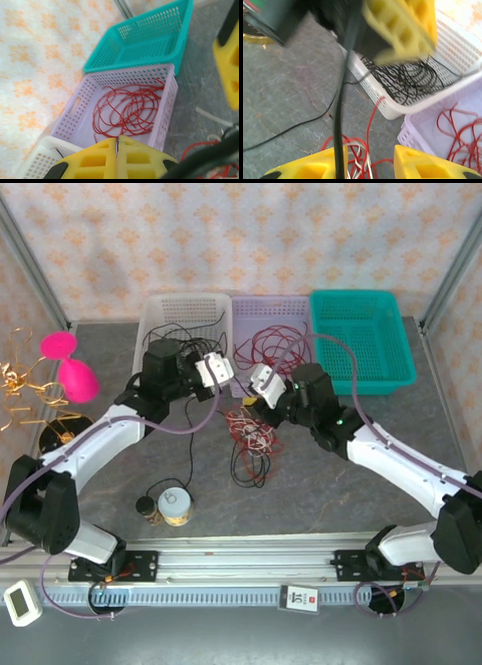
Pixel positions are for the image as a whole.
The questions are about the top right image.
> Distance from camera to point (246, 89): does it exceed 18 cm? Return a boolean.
true
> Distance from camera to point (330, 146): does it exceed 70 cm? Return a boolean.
false
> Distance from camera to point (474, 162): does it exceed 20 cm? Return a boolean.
true
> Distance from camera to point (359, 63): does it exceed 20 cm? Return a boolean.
true
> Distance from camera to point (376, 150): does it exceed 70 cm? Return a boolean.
false
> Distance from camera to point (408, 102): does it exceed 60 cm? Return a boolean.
false
